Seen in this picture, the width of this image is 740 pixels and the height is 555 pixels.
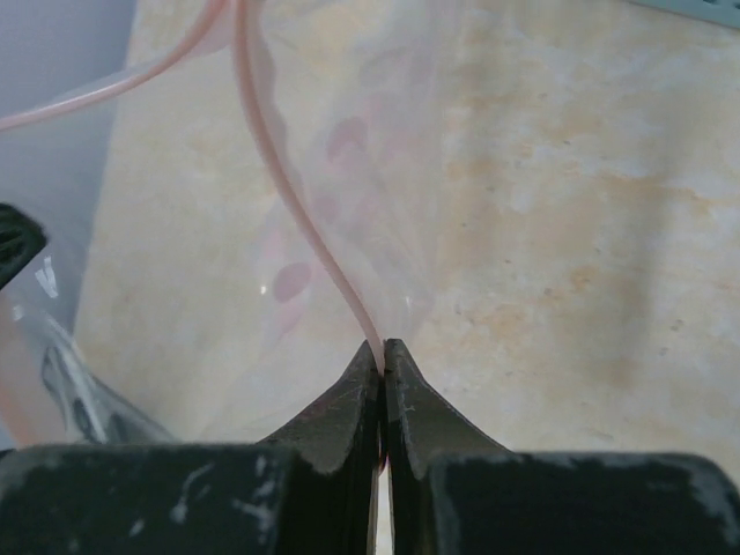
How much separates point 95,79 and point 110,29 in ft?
0.216

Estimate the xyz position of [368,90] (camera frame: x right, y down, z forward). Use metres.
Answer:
(-0.001, -0.129, 0.345)

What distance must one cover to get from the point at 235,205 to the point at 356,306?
174 millimetres

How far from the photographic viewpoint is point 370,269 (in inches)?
12.65

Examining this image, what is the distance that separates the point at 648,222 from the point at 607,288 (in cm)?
3.6

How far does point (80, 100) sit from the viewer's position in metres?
0.642

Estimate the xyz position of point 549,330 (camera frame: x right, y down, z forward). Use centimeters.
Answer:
(9.3, 2.7, 25.3)

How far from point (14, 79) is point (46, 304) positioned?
0.270 metres

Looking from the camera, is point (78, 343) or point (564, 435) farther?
point (78, 343)

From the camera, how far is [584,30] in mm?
258

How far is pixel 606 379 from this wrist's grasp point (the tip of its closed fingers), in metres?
0.139

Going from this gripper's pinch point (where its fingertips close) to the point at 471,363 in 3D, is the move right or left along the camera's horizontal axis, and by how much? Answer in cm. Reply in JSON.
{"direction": "right", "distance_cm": 5.3}

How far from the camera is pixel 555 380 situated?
0.247 metres

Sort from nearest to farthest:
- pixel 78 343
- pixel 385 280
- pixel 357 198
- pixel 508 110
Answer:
1. pixel 508 110
2. pixel 385 280
3. pixel 357 198
4. pixel 78 343

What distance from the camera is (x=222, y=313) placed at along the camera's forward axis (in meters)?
0.436

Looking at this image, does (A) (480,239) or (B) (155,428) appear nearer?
(A) (480,239)

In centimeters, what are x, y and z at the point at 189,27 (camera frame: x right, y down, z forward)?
(-18.8, -26.1, 53.0)

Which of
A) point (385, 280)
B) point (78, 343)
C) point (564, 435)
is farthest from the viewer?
point (78, 343)

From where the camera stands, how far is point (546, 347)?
9.95 inches

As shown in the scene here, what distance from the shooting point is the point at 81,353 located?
1.993 ft

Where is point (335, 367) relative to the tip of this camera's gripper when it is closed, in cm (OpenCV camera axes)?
(-2.7, 4.0, 19.6)

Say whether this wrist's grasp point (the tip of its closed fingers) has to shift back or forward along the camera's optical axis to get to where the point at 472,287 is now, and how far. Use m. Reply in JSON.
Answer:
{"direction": "forward", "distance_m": 0.135}

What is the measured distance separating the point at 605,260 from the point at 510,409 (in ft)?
0.300

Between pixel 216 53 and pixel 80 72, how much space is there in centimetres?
25.9

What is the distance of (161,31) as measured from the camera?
56.9cm

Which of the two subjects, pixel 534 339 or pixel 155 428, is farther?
pixel 155 428

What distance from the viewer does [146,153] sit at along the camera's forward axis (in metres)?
0.557
